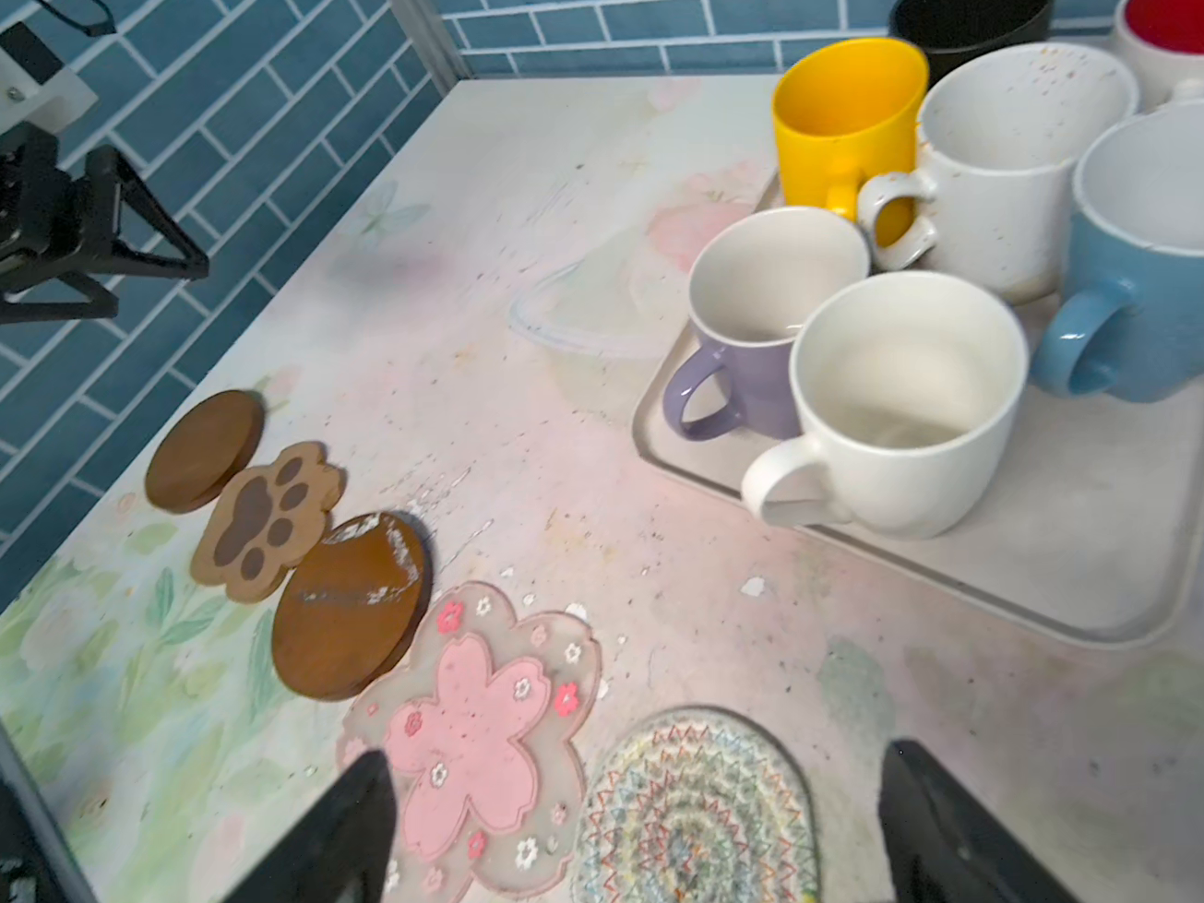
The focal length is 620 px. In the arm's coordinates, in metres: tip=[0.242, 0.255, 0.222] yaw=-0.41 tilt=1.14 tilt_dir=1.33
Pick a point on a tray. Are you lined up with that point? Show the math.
Tray: pixel (1072, 553)
Where the gripper would land if lowered straight down: (797, 862)
Offset right in the picture ≈ 0.137 m
Offset up in the picture ≈ 0.104 m
Picture right, in the arm's axes = (cos(yaw), sin(yaw)) = (cos(-0.41), sin(-0.41)) = (0.917, -0.399)
Picture up, in the arm's axes = (-sin(yaw), cos(yaw)) = (0.399, 0.917)
Move = offset right · picture right + offset up · picture up = 0.137 · (0.917, -0.399) + 0.104 · (0.399, 0.917) = (0.167, 0.041) m
Target = tip + move = (0.242, 0.255) + (0.167, 0.041) = (0.409, 0.296) m
Length of the move = √(0.167² + 0.041²) = 0.172 m
Lined up (within 0.02 m)? 0.172 ≥ 0.02, so no
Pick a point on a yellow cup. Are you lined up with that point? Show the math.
Yellow cup: pixel (851, 92)
Where the gripper would land if lowered straight down: (797, 862)
Offset right in the picture ≈ 0.098 m
Offset up in the picture ≈ 0.345 m
Picture right, in the arm's axes = (cos(yaw), sin(yaw)) = (cos(-0.41), sin(-0.41)) = (0.917, -0.399)
Picture up, in the arm's axes = (-sin(yaw), cos(yaw)) = (0.399, 0.917)
Move = offset right · picture right + offset up · picture up = 0.098 · (0.917, -0.399) + 0.345 · (0.399, 0.917) = (0.228, 0.277) m
Target = tip + move = (0.242, 0.255) + (0.228, 0.277) = (0.470, 0.532) m
Length of the move = √(0.228² + 0.277²) = 0.359 m
Lined up (within 0.02 m)? 0.359 ≥ 0.02, so no
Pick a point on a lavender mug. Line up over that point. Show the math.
Lavender mug: pixel (765, 273)
Where the gripper would land if lowered straight down: (797, 862)
Offset right in the picture ≈ 0.030 m (measured in the arm's xy plane; from this camera angle, the point appears left of the landing spot)
Offset up in the picture ≈ 0.251 m
Picture right, in the arm's axes = (cos(yaw), sin(yaw)) = (cos(-0.41), sin(-0.41)) = (0.917, -0.399)
Picture up, in the arm's axes = (-sin(yaw), cos(yaw)) = (0.399, 0.917)
Move = offset right · picture right + offset up · picture up = 0.030 · (0.917, -0.399) + 0.251 · (0.399, 0.917) = (0.128, 0.218) m
Target = tip + move = (0.242, 0.255) + (0.128, 0.218) = (0.370, 0.473) m
Length of the move = √(0.128² + 0.218²) = 0.253 m
Lined up to begin with (within 0.02 m)? 0.253 ≥ 0.02, so no
